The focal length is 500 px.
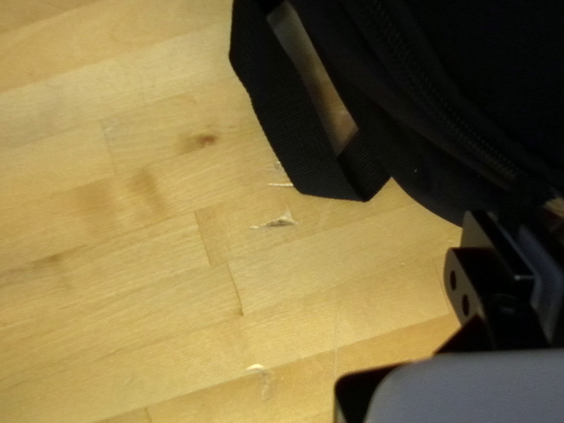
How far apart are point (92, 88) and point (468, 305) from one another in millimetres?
202

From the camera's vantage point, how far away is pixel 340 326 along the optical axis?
0.238 m

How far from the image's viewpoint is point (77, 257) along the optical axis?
246mm

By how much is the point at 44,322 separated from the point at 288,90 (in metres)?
0.163

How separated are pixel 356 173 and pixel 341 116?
29 mm

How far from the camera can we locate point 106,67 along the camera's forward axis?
24.6 cm

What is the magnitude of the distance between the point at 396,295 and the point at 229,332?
0.083m

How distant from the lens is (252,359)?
0.241 meters

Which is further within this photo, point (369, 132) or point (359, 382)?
point (369, 132)

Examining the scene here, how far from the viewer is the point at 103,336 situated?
24.5 cm

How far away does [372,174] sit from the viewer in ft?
0.774

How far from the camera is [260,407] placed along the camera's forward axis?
9.46 inches

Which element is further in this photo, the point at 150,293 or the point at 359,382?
the point at 150,293

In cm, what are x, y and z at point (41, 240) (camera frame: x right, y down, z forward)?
(-11.8, 1.4, 24.7)

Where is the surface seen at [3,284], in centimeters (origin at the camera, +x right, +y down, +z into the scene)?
(-13.6, 3.6, 24.8)

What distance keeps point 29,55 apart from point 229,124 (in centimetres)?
10.4

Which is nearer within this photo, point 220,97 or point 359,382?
point 359,382

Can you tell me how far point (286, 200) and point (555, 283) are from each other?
139mm

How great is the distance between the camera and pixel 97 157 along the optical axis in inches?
9.67

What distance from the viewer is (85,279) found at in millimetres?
245

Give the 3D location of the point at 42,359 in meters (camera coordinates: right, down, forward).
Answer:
(-0.117, 0.073, 0.246)
